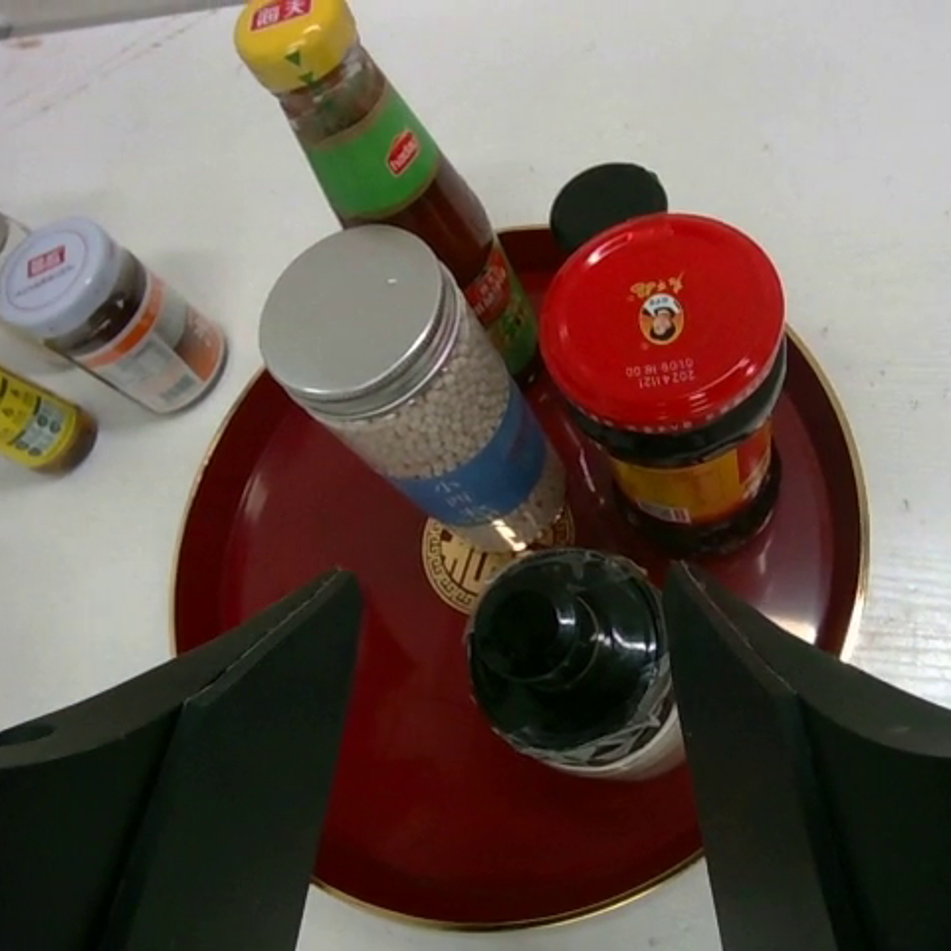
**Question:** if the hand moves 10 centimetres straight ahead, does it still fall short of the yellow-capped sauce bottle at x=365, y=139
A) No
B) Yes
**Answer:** B

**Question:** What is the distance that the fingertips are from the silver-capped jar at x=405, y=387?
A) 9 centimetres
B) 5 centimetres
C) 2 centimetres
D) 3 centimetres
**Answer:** A

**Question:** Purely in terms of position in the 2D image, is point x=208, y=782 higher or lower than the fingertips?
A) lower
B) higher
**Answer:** A

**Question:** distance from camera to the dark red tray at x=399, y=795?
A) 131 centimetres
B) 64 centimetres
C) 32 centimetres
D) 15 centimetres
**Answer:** C

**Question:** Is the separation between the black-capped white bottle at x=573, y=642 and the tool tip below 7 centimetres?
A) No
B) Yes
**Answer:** B

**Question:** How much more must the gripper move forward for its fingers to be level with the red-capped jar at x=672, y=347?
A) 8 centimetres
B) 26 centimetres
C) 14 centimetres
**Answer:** A

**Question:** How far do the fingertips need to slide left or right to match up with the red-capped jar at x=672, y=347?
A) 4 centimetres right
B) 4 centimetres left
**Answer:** A

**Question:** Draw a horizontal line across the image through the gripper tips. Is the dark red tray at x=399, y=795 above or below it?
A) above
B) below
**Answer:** B

